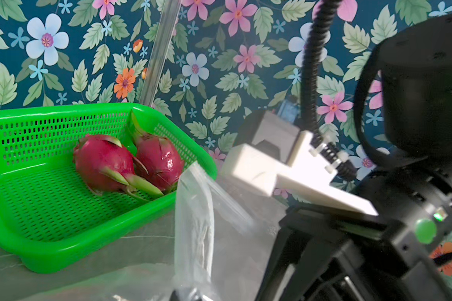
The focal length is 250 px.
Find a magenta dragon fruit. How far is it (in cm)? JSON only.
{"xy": [101, 158], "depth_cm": 42.6}
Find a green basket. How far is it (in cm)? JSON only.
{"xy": [51, 221], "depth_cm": 39.8}
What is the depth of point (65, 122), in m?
0.48
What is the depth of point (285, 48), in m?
0.63
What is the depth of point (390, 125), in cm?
15.6
